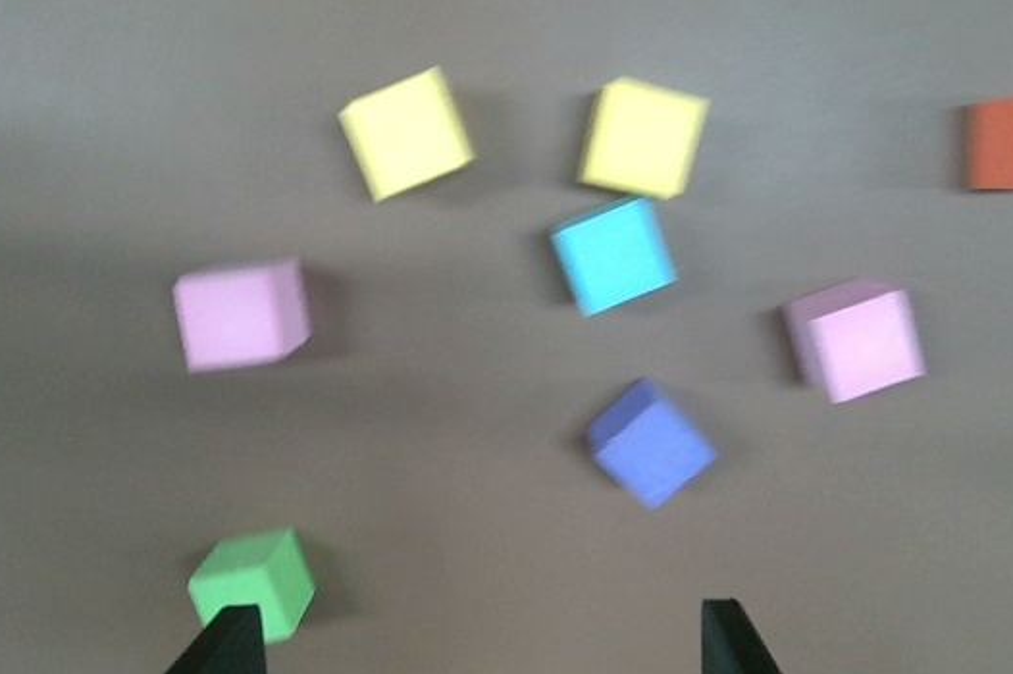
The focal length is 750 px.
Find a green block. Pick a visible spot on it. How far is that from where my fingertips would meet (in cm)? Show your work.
Where the fingertips would meet: pixel (485, 611), depth ≈ 16.4 cm
Green block: pixel (253, 580), depth ≈ 53.0 cm
Ahead = object depth − fingertip depth = 53.0 − 16.4 = 36.6 cm
Right of the fingertips ≈ -19.0 cm
Down from the fingertips ≈ 11.2 cm
Straight-line distance = √(ahead² + right² + down²) = √(36.6² + (-19.0)² + 11.2²) = 42.7 cm
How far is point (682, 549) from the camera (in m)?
0.59
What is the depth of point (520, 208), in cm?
53.6
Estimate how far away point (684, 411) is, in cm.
56.7
